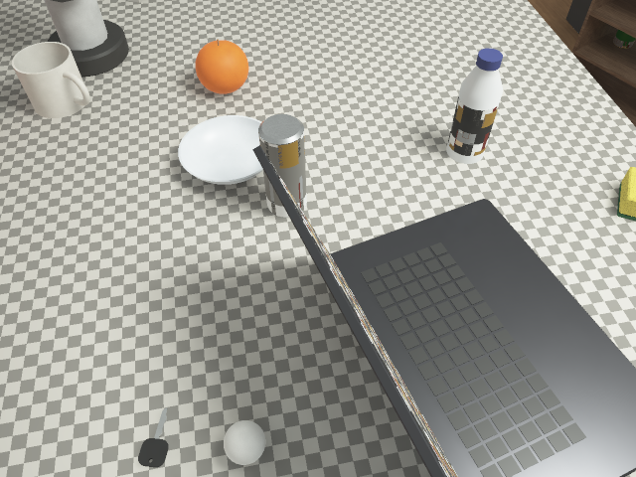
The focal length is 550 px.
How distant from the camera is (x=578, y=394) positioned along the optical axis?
55.8 centimetres

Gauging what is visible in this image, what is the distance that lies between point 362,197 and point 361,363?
245 millimetres

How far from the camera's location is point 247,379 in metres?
0.585

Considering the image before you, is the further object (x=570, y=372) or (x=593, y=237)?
(x=593, y=237)

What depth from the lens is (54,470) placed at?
0.528 m

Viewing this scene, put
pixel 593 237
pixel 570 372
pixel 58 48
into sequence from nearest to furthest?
pixel 570 372, pixel 593 237, pixel 58 48

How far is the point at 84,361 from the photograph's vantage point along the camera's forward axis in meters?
0.600

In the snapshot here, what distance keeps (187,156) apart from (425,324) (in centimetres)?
40.4

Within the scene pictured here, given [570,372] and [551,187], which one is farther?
[551,187]

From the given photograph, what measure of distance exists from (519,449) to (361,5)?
854 mm

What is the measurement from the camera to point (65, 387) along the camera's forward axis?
0.581m

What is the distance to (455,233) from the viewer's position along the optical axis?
69.2 cm

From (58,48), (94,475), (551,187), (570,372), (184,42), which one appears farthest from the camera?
(184,42)

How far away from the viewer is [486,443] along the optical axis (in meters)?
0.527

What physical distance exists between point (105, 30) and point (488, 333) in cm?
78.8

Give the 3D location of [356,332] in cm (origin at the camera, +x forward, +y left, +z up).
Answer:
(38.1, -2.6, -6.5)

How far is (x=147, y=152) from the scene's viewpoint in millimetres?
809

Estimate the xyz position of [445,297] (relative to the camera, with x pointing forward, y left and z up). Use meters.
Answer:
(0.631, -0.146, -0.068)

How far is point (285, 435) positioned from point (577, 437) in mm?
283

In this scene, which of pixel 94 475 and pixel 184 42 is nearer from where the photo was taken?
pixel 94 475

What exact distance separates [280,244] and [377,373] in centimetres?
35.6

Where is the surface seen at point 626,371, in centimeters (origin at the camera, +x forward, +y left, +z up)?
(57.3, -32.1, -13.8)

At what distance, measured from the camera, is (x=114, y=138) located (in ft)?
2.719
